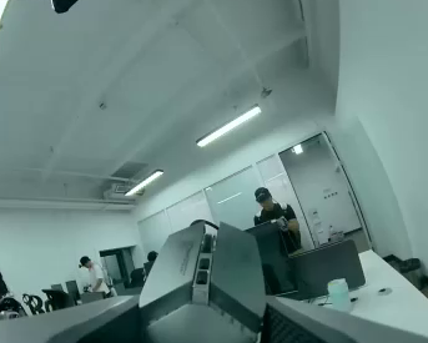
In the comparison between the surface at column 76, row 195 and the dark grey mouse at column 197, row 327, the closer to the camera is the dark grey mouse at column 197, row 327.
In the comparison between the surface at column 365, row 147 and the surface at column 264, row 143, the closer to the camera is the surface at column 365, row 147.
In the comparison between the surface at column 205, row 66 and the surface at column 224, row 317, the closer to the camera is the surface at column 224, row 317.
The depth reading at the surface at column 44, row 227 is 3.13 meters.
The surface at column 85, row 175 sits 3.61 meters from the camera.
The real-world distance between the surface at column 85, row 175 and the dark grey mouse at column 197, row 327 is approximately 4.50 meters.
